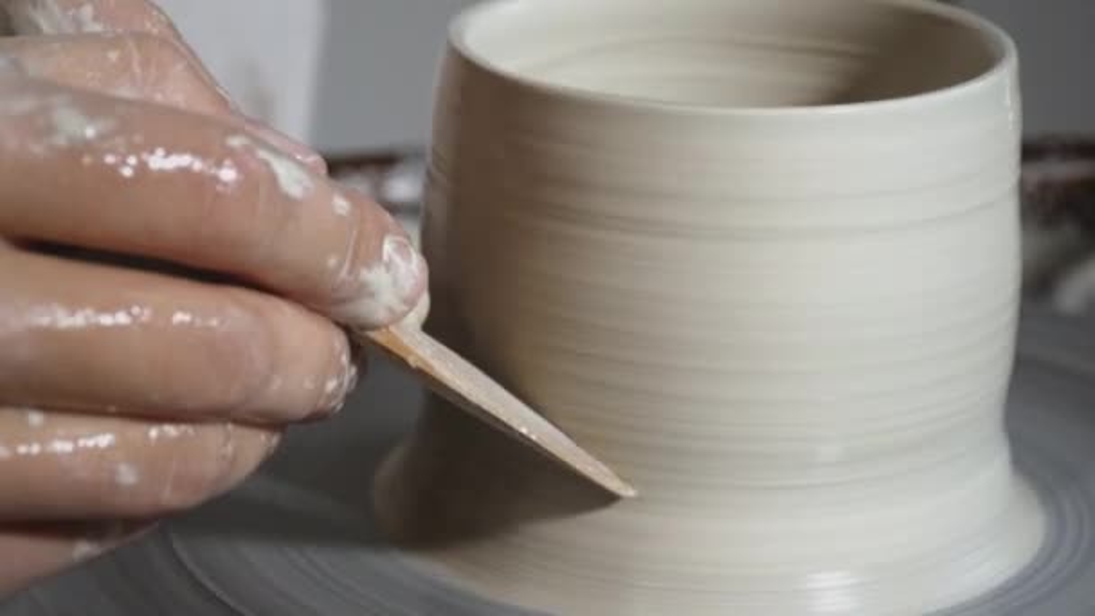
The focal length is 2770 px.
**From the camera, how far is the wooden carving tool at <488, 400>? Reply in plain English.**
It's 43.1 centimeters away.

